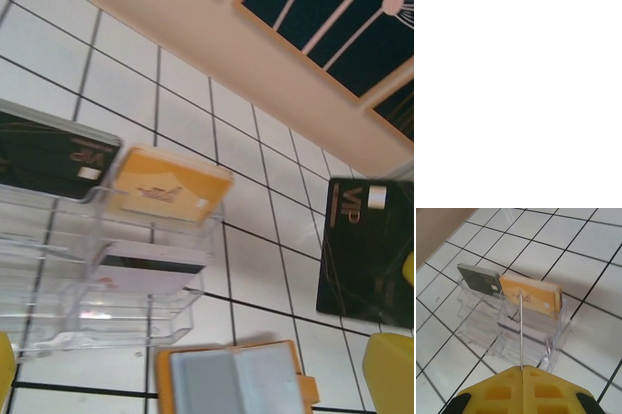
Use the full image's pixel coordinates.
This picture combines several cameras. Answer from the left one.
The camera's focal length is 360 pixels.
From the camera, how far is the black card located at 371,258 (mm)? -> 201 mm
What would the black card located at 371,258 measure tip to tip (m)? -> 0.080 m
